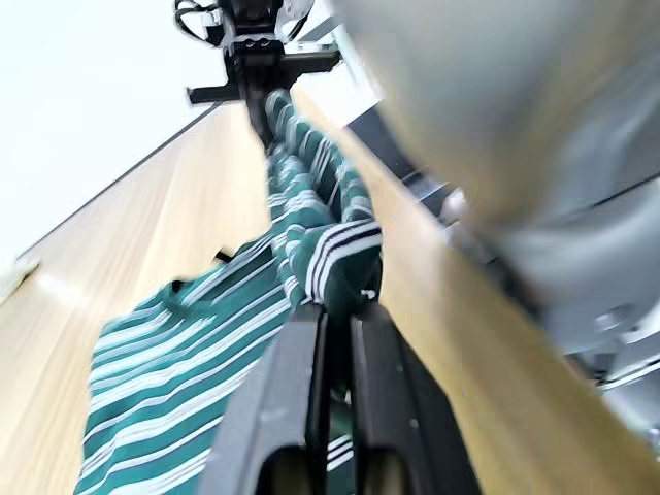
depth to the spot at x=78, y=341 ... 36.4cm
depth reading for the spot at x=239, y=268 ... 27.6cm
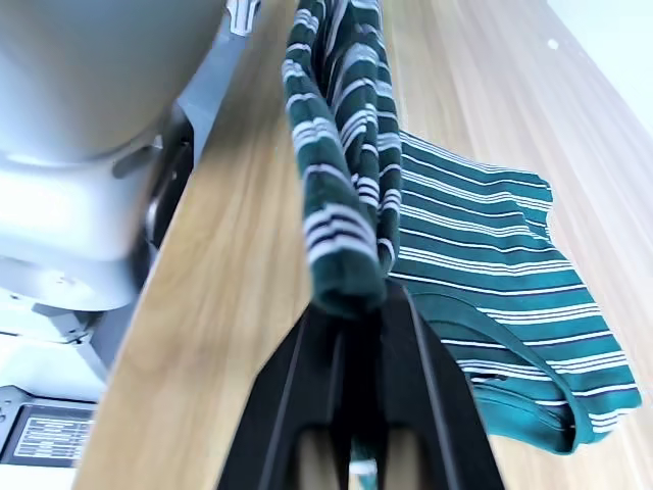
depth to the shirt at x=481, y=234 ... 25.6cm
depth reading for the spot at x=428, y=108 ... 33.2cm
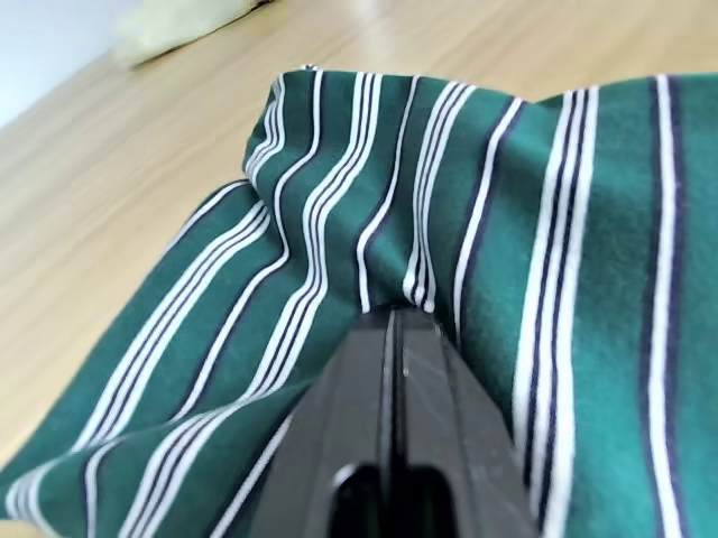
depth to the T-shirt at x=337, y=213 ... 11.4cm
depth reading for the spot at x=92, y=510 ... 9.1cm
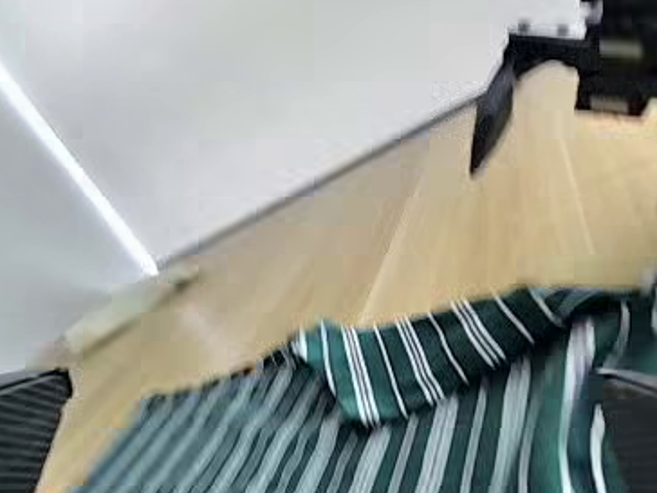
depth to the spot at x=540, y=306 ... 28.9cm
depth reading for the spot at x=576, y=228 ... 37.6cm
